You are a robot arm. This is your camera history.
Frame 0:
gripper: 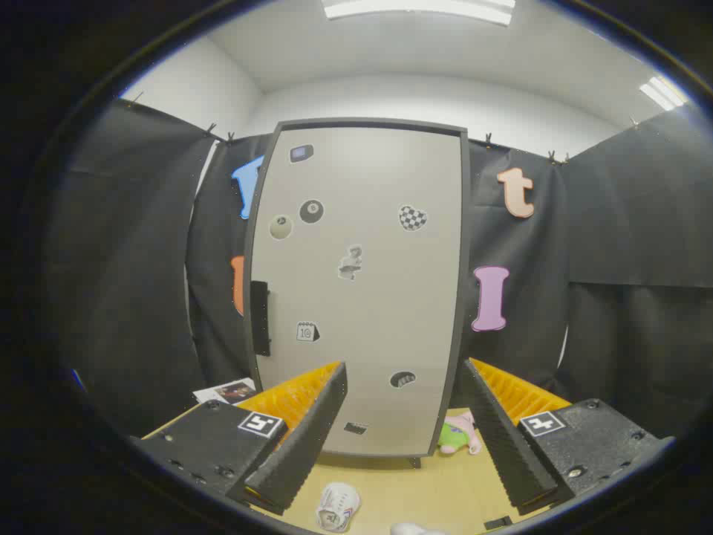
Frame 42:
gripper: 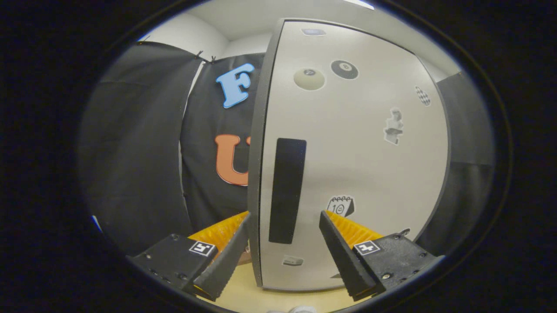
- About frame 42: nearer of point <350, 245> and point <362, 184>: point <350, 245>
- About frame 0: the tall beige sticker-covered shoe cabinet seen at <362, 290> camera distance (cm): 38.9
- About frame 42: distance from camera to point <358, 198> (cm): 16.7
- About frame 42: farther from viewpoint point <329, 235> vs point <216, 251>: point <329, 235>
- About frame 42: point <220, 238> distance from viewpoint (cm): 8.6
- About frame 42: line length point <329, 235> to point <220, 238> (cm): 10.0
